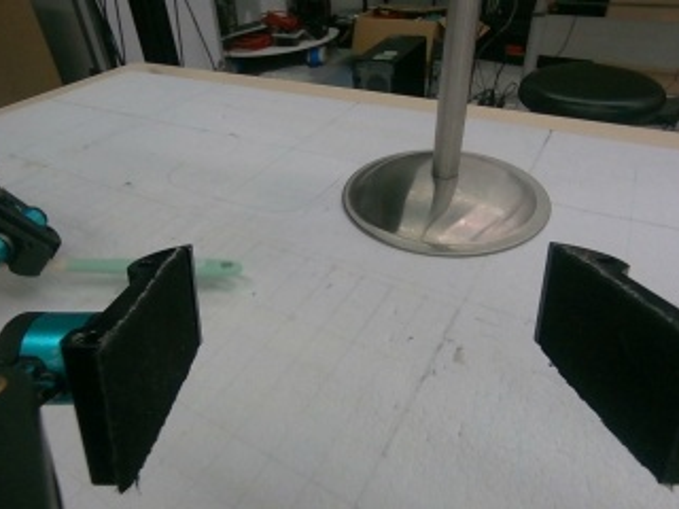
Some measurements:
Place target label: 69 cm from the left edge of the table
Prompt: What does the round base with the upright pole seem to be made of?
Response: It seems to be made of shiny, silver-coloured metal.

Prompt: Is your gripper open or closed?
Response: My gripper is open.

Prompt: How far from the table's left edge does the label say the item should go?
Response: 69 cm

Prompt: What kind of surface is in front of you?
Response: A white tabletop

Prompt: What depth would a depth sensor at the camera report for the spot at (217, 268), in centimetres?
Response: The spot at (217, 268) sits about 26.4 centimeters away.

